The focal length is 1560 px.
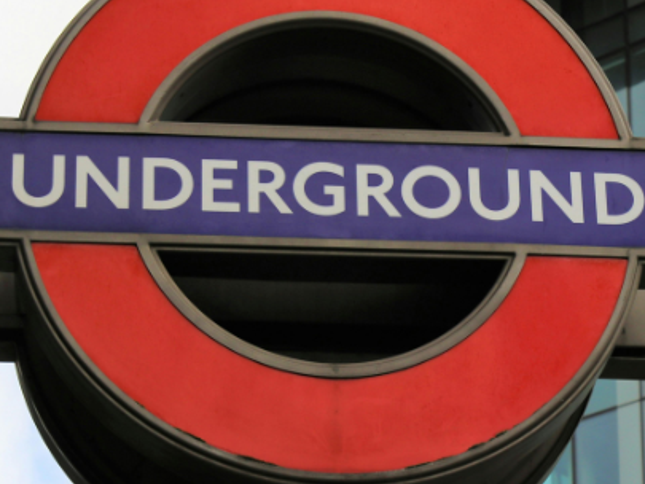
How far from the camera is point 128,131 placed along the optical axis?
453 cm

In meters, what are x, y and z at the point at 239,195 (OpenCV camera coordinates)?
(-0.24, -0.14, 4.49)

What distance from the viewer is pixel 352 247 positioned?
442 centimetres

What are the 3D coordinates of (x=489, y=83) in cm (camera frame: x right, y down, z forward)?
(52, -49, 481)

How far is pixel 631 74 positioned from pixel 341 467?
26.4m

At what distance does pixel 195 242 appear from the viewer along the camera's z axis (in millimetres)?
4381

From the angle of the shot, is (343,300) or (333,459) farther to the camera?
(343,300)

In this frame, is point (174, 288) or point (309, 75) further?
point (309, 75)

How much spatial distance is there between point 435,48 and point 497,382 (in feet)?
3.94

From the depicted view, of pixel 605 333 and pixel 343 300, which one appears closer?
pixel 605 333

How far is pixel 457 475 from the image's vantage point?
4090 mm

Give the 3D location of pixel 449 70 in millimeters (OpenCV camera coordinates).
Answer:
(399, -536, 4875)

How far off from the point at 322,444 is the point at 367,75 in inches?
64.1

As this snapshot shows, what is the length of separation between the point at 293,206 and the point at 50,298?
29.7 inches

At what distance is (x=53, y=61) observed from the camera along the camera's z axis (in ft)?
15.2

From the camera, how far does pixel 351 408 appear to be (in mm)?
4127

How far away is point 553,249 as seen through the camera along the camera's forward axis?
4.44 meters

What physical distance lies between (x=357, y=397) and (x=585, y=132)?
1178 mm

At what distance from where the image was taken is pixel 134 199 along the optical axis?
14.5 ft

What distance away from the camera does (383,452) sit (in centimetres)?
408

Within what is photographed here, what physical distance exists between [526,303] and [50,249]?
1.33m
